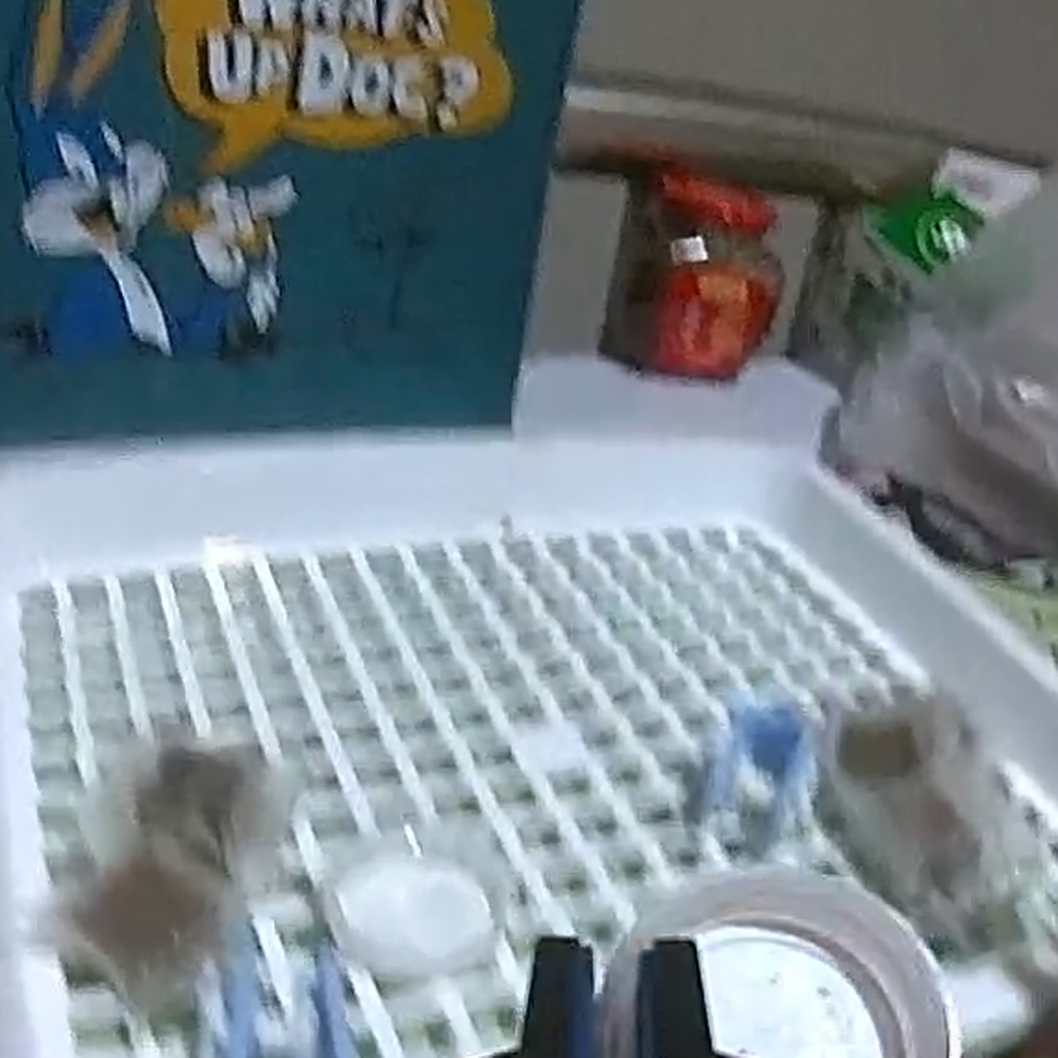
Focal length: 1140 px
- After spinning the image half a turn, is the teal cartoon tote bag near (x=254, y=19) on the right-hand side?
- Yes
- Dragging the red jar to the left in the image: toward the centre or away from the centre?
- Toward the centre
